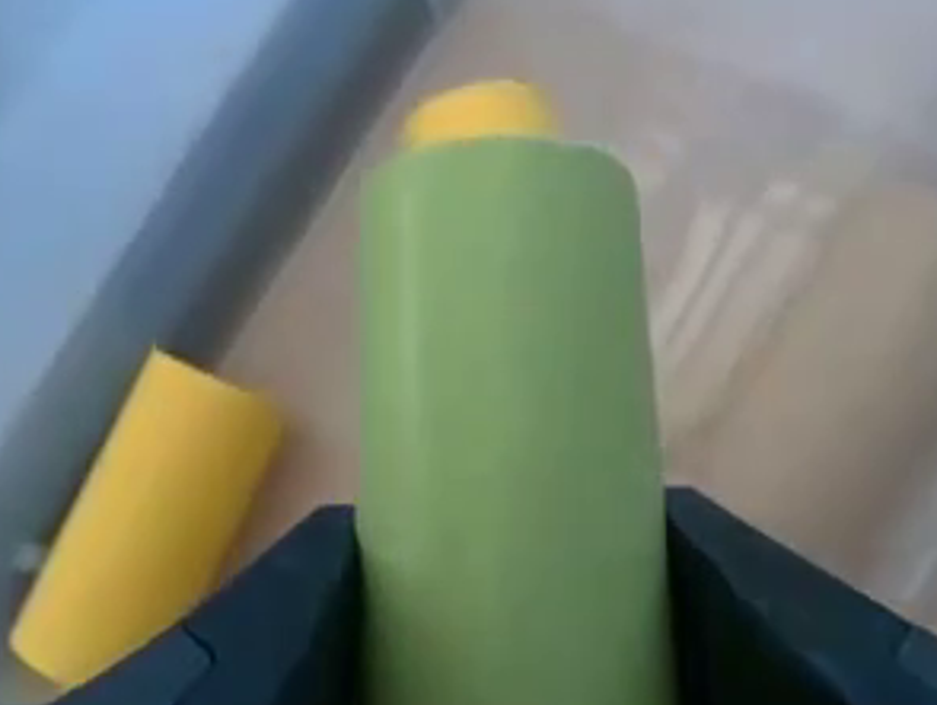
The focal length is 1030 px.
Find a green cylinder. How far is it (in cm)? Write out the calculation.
Location: (511, 518)
Opposite edges: (361, 491), (660, 488)
Size in pixels = sqrt((660 - 361)^2 + (491 - 488)^2) = 299 px
Physical size ≈ 2.6 cm
Distance from the camera = focal length * physical size / size in pixels = 1030 * 2.6 / 299 = 9.0 cm
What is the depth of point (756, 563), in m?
0.086
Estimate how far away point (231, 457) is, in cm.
18.6
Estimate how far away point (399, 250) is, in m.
0.095
